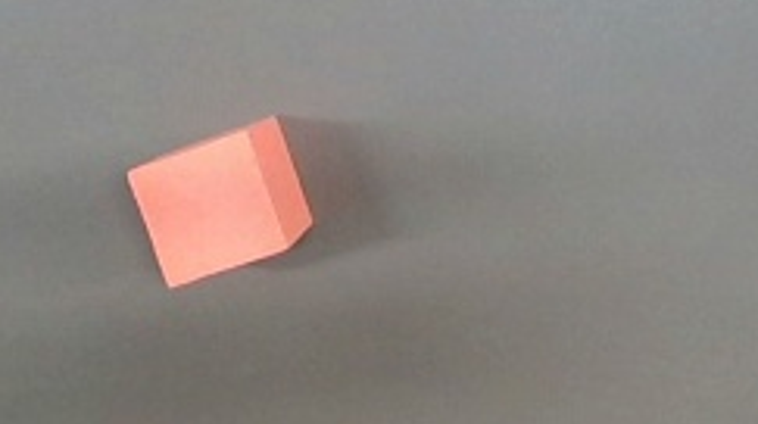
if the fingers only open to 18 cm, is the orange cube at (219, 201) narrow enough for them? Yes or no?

Yes.

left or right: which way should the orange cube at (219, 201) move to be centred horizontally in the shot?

Right.

